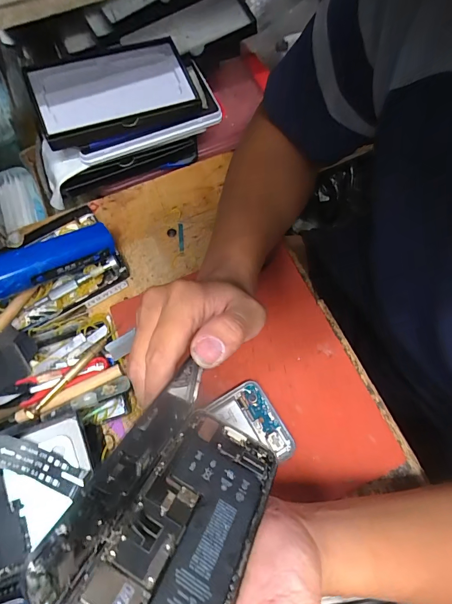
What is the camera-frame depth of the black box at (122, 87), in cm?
40.4
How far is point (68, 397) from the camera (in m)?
0.32
